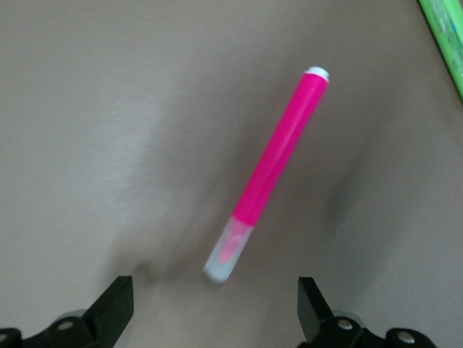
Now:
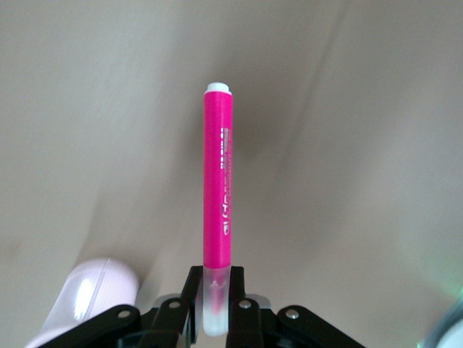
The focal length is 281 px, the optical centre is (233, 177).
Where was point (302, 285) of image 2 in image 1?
out of view
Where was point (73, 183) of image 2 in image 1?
out of view
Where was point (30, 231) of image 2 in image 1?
out of view
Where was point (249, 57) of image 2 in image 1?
[163, 263]
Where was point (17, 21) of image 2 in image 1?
out of view
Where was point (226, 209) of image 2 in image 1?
moved
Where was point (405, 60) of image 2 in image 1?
[423, 289]
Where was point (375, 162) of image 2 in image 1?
out of view
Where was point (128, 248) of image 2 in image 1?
out of view
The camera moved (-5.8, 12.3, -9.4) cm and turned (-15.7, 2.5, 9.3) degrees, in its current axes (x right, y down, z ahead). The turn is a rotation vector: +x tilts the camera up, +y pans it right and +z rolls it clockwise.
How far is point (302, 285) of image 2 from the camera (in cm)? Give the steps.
In image 1: out of view, so can't triangulate
Depth ≈ 37.4 cm
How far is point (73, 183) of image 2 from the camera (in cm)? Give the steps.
In image 1: out of view, so can't triangulate
Depth ≈ 27.4 cm
